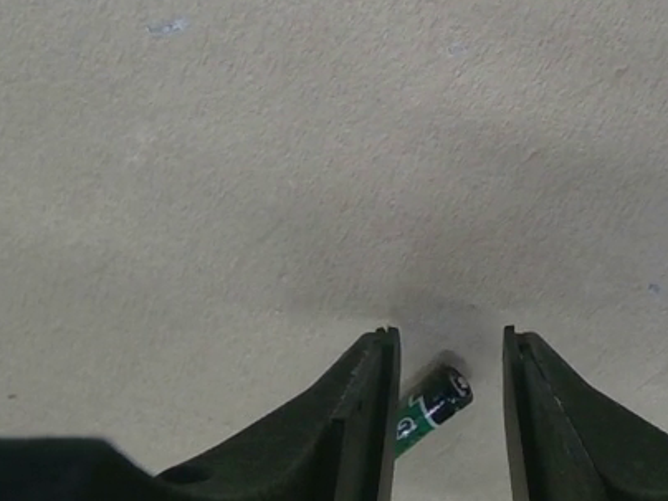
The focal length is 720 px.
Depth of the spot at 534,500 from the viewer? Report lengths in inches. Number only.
4.2
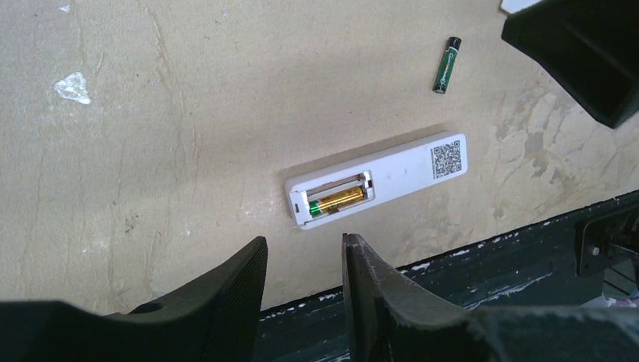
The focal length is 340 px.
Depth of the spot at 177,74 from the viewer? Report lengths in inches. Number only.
8.2
